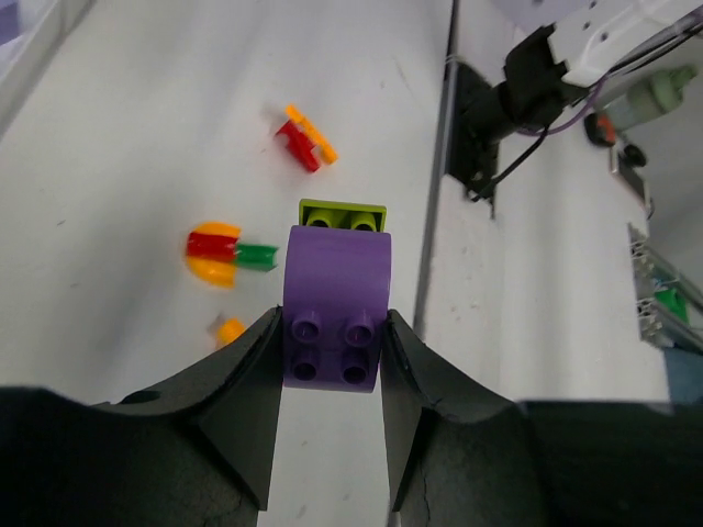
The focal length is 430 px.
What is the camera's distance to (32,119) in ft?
0.905

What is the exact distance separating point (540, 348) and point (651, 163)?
0.865 m

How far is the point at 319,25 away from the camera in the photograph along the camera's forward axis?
0.459 meters

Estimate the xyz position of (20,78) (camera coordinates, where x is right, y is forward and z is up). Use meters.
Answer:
(-0.205, 0.265, 0.117)

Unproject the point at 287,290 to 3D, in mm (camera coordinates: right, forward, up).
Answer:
(-19, 128, -7)

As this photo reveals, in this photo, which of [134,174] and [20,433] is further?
[134,174]

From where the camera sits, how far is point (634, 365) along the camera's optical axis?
2.313 feet

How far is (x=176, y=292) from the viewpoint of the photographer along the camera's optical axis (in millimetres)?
303

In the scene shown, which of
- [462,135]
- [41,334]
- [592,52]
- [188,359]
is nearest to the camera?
[41,334]

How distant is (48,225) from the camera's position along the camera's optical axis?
267 millimetres

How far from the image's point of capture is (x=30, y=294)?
25.2cm

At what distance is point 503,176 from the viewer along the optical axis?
1.896 feet

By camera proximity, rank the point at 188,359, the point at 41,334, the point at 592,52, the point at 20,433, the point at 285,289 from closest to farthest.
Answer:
1. the point at 20,433
2. the point at 285,289
3. the point at 41,334
4. the point at 188,359
5. the point at 592,52

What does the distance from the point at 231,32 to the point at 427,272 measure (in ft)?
0.987

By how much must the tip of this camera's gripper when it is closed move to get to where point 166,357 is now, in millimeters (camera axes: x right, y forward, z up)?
(-118, 139, -44)

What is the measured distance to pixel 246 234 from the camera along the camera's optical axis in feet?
1.135

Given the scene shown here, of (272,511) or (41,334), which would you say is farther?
(272,511)

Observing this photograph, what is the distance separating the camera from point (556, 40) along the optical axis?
0.431 meters

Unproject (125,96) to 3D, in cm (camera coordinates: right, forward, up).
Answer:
(-16.7, 31.6, 12.6)

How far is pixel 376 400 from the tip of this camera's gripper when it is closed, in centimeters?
25.4

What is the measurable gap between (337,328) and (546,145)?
0.713 m

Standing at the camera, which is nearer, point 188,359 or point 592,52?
point 188,359

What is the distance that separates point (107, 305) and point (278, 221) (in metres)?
0.147

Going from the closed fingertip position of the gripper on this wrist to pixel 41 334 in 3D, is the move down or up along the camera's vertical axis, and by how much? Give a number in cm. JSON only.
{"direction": "down", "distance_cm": 2.2}

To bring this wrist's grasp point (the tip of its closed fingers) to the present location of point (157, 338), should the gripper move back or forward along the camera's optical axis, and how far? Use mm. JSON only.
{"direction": "forward", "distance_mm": 138}

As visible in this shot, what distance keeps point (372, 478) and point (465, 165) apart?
37.2 cm

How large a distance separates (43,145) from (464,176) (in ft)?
1.392
